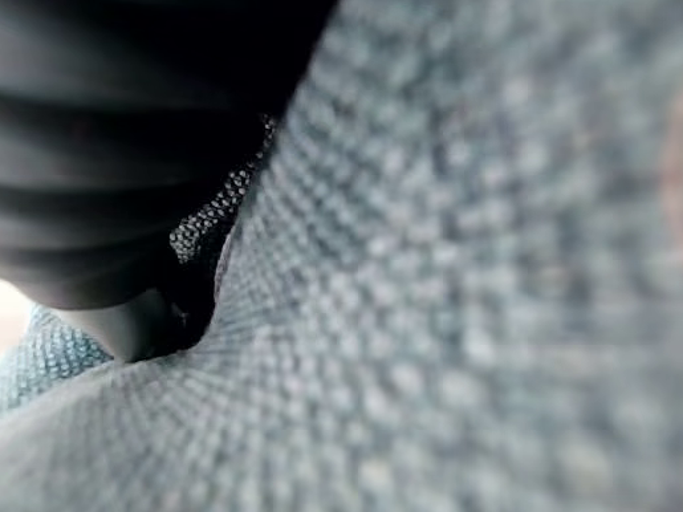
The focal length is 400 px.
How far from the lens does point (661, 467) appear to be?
25mm

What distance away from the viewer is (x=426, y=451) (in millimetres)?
31

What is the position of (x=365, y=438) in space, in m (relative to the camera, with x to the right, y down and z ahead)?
(0.002, 0.016, 0.034)

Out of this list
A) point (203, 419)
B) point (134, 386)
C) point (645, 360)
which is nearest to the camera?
point (645, 360)

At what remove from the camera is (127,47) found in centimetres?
3.7

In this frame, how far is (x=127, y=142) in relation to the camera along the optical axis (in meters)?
0.04

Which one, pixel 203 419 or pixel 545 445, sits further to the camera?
pixel 203 419

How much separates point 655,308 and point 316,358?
28 millimetres

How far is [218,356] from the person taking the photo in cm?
6.0

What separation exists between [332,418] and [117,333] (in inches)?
2.48

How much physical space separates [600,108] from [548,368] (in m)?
0.02

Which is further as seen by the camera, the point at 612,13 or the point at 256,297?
the point at 256,297

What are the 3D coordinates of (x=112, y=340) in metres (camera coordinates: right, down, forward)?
(-0.047, 0.017, 0.083)

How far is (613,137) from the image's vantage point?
28 mm

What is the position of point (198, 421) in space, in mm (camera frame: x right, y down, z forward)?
(-17, 20, 49)

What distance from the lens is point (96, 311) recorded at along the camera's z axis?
0.255 feet

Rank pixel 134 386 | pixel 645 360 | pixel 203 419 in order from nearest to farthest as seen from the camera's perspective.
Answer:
pixel 645 360
pixel 203 419
pixel 134 386

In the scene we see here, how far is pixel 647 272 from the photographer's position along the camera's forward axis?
27 mm

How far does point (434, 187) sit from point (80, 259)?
0.164 ft

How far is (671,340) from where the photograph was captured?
0.03 meters

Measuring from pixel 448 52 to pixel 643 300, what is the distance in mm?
25

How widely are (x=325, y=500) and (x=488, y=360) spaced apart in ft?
0.06

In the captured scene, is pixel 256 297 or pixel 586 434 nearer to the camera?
pixel 586 434
